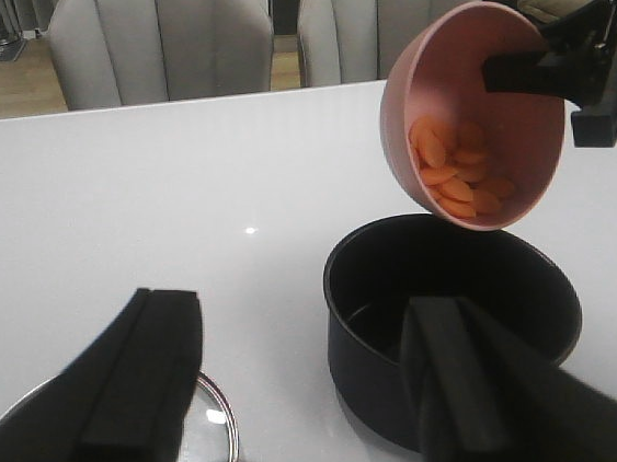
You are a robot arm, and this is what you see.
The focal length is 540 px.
closest to cam between the spot at 398,34 and the spot at 63,67?
the spot at 63,67

Which is the closer of the two, the spot at 115,82 or the spot at 223,349?
the spot at 223,349

How far back from the lens is the spot at 593,45?
~11.9 inches

Looking at this photo, what's the depth of the spot at 242,4?
~46.3 inches

